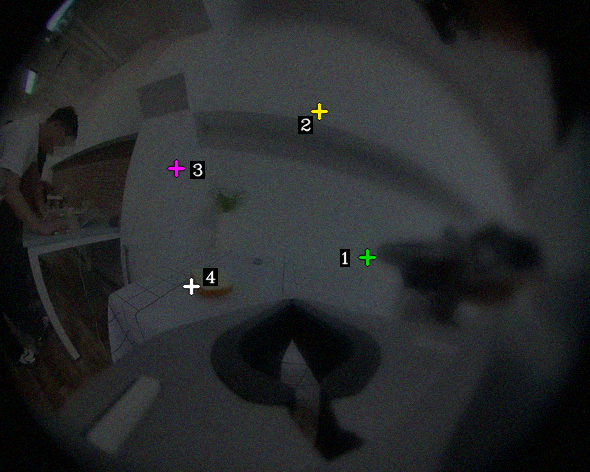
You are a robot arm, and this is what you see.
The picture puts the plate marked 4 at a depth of 33.4 cm.
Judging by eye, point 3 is 55.4 cm from the camera.
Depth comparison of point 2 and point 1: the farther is point 1.
